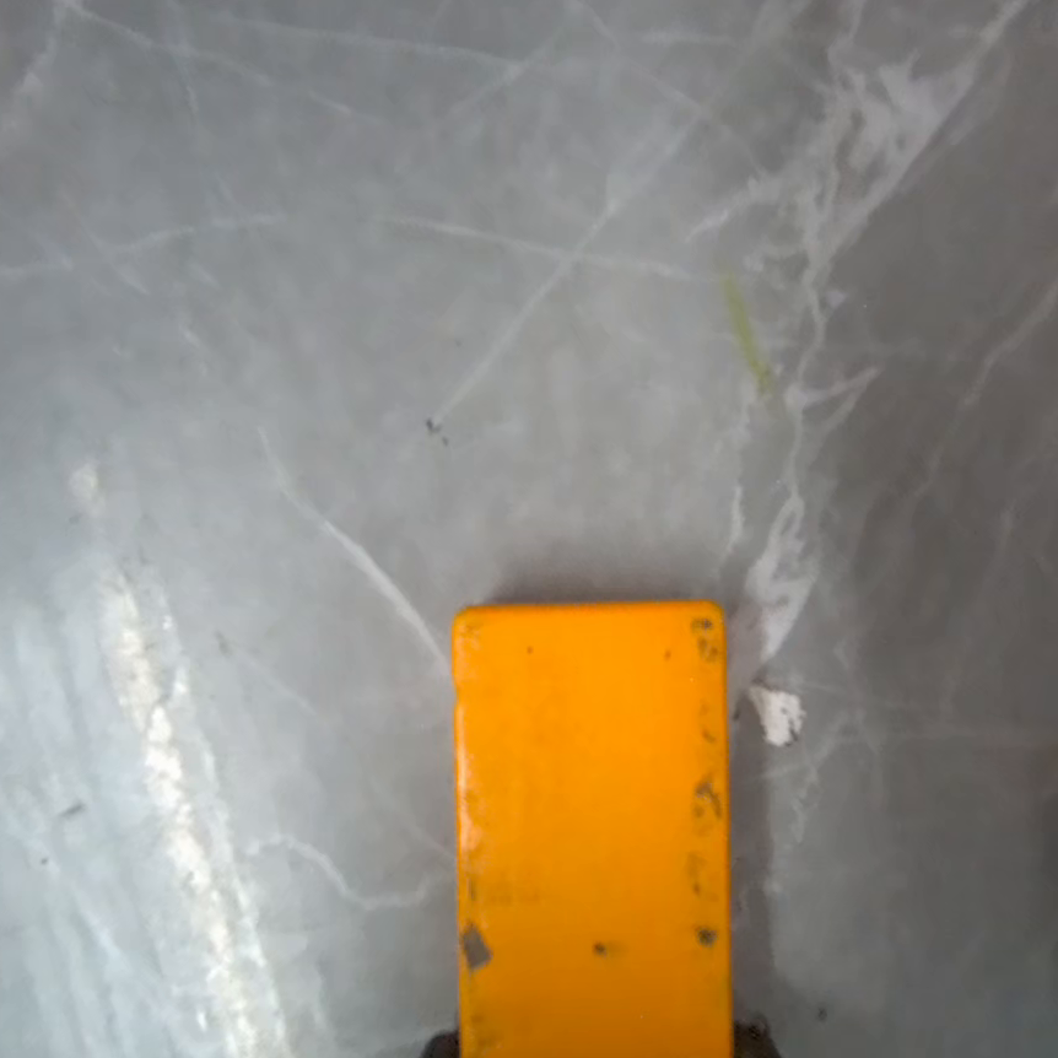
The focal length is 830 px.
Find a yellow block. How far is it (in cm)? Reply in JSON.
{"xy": [594, 690], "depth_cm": 8.8}
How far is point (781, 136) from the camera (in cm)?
10.2
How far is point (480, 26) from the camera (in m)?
0.10
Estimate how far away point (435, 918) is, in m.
0.10
